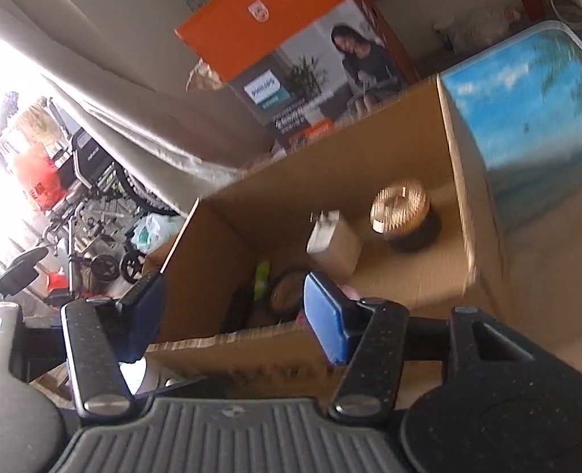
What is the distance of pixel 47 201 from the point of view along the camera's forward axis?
1.88 m

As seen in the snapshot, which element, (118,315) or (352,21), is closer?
(118,315)

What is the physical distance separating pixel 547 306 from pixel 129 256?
1.85 metres

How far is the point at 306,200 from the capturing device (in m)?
0.47

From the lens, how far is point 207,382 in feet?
1.16

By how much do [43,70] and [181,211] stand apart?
766 mm

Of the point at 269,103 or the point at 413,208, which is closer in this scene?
the point at 413,208

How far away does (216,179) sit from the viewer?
1583 mm

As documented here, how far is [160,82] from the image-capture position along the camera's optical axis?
4.647 feet

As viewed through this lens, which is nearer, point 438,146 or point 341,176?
point 438,146

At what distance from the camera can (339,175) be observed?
1.438ft

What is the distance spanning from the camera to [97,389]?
61 mm

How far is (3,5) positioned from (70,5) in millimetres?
271

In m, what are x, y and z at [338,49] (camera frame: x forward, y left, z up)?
(1.049, -0.135, 0.487)

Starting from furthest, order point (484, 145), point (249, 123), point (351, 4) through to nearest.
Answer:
point (249, 123) > point (351, 4) > point (484, 145)

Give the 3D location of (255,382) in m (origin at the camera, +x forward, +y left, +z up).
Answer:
(0.341, 0.027, -0.122)

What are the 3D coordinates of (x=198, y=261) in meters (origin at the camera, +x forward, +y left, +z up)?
(0.465, 0.102, -0.029)

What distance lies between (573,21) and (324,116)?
984 millimetres

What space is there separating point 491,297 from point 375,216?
0.19 m

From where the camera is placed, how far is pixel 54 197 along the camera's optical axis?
1.88 meters

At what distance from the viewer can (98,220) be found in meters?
1.85

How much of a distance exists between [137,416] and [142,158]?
1598 millimetres

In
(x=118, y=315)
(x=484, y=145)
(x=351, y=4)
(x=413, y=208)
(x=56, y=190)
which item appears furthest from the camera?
(x=56, y=190)
